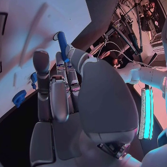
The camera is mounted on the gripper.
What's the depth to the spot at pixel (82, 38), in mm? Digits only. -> 254
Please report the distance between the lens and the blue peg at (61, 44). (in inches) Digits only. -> 4.4
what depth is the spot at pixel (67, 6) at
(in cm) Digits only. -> 7.5
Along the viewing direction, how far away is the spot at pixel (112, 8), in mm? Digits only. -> 173
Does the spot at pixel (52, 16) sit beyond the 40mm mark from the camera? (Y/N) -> Y.
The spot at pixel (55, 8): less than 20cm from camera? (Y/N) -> Y.
